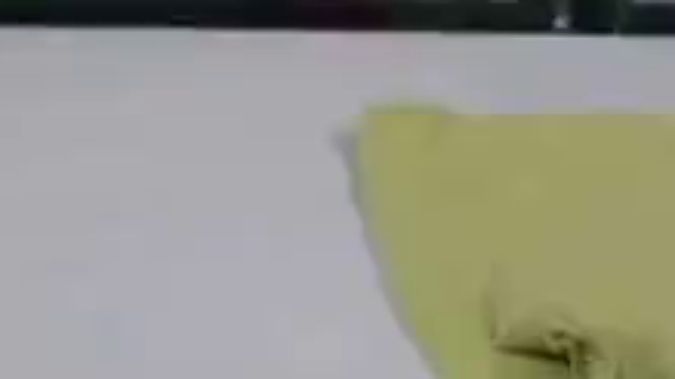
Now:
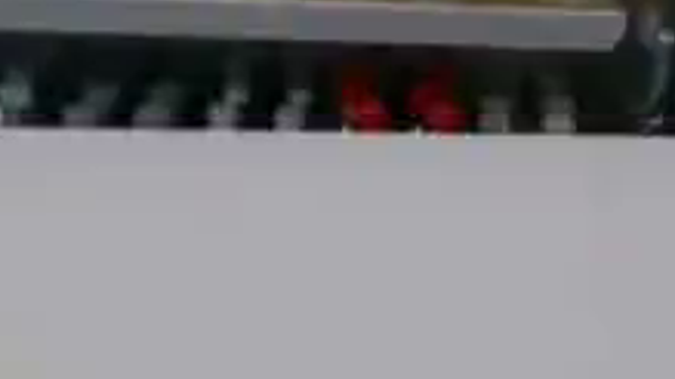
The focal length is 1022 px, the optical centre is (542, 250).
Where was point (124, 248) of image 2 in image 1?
[0, 113]
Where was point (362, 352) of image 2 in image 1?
[222, 187]
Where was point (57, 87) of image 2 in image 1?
out of view
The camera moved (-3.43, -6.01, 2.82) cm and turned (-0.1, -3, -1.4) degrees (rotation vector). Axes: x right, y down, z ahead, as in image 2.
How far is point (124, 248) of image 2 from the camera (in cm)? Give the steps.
In image 1: (0, 113)
Lens distortion: small
Corrected for the turn = (0, 113) rotated by (0.1, 3, 1.4) degrees = (70, 102)
Disparity in y = 102 - 248 = -146 px
Pixels from centre = 102 - 250 = -148 px
Depth = (focal length * move down - pixels from centre * move ahead) / disparity = (1022 * (-6.01) - (-148) * 2.82) / (-146) = (-6142.22 - (-417.36)) / (-146) = -5724.86 / (-146) = 39.2 cm
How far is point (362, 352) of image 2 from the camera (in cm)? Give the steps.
In image 1: (222, 187)
Lens distortion: small
Corrected for the turn = (222, 187) rotated by (0.1, 3, 1.4) degrees = (281, 179)
Disparity in y = 179 - 352 = -173 px
Pixels from centre = 179 - 250 = -71 px
Depth = (focal length * move down - pixels from centre * move ahead) / disparity = (1022 * (-6.01) - (-71) * 2.82) / (-173) = (-6142.22 - (-200.22)) / (-173) = -5942 / (-173) = 34.3 cm
